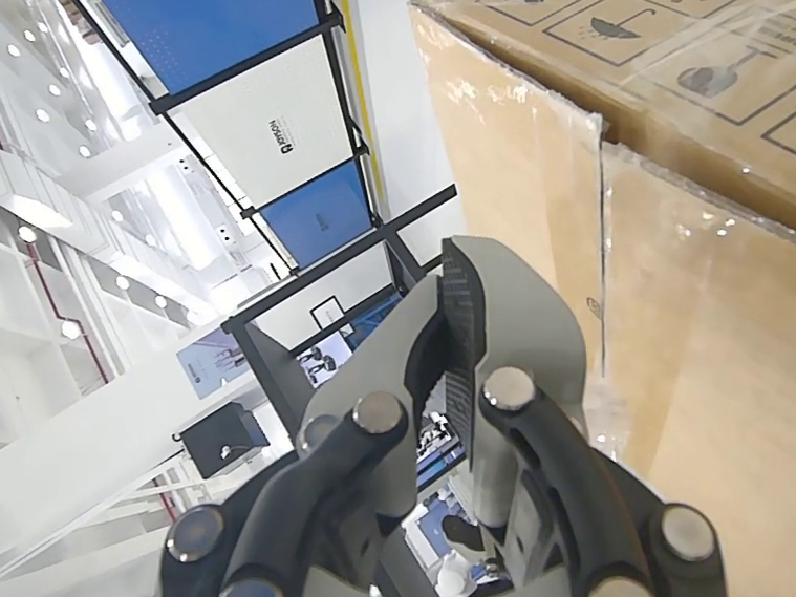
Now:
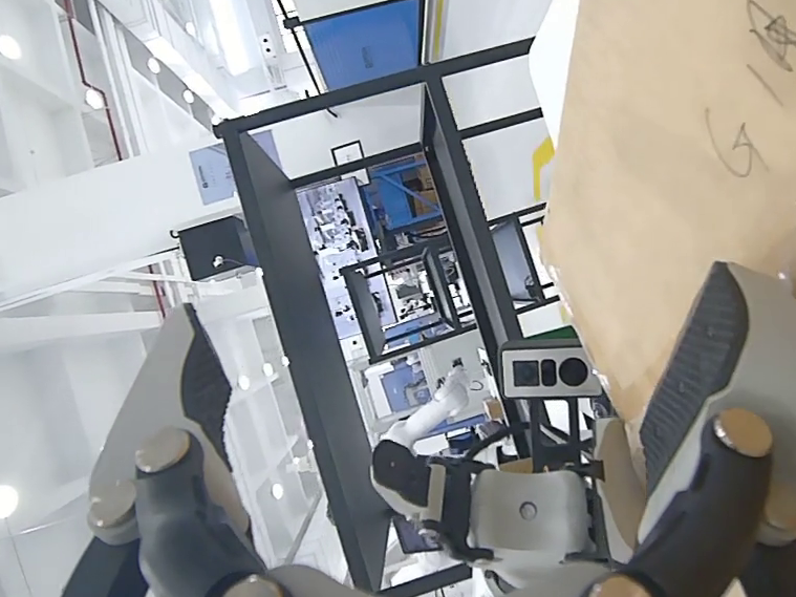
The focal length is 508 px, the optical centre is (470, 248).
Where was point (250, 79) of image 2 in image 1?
[215, 269]
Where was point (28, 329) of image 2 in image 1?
[43, 589]
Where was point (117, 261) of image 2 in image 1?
[123, 483]
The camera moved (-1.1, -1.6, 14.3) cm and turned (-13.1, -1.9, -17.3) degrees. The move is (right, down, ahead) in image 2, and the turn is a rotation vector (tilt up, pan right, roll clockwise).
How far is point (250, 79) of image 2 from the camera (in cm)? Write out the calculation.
Match in image 1: (215, 269)
Lens distortion: small
Without the rotation = (215, 269) rotated by (13.1, 1.9, 17.3) degrees = (250, 78)
Shift in y = 78 - 79 = -1 px, too small to triangulate
Depth by eye ≈ 543.2 cm
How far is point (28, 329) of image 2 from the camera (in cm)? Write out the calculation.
Match in image 1: (43, 589)
Lens distortion: too large to triangulate
Depth by eye ≈ 331.5 cm
